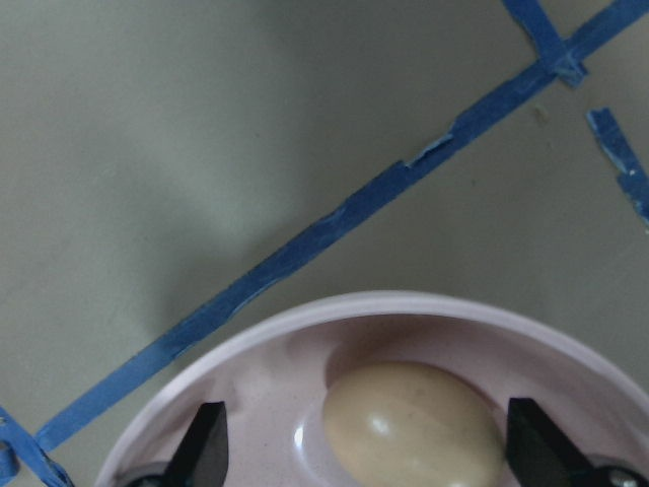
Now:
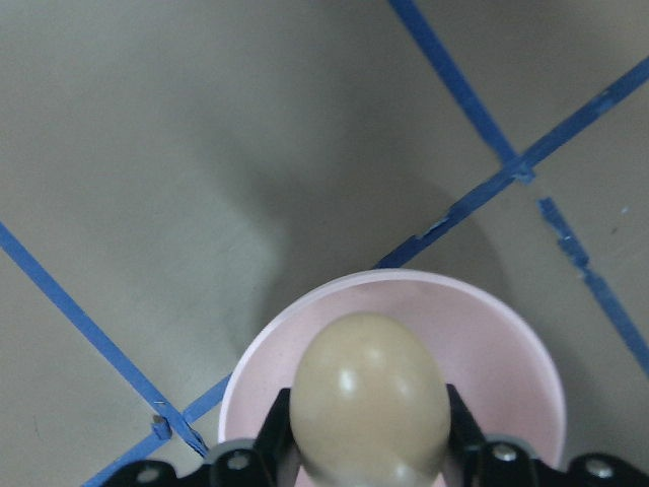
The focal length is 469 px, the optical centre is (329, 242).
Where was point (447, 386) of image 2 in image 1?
on the gripper
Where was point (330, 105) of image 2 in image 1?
out of view
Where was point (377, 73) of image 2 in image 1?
out of view
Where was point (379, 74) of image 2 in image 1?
out of view
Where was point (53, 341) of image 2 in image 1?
out of view
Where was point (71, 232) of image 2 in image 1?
out of view
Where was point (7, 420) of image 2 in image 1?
out of view
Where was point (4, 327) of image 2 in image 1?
out of view
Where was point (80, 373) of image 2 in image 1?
out of view
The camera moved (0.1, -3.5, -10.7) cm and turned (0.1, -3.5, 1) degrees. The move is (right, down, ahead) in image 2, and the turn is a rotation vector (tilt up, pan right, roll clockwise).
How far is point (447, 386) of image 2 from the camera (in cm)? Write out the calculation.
In image 1: it moves with the camera, so can't triangulate
Estimated depth ≈ 15.9 cm
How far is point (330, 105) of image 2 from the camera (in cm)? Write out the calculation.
In image 1: out of view, so can't triangulate
Estimated depth ≈ 24.9 cm
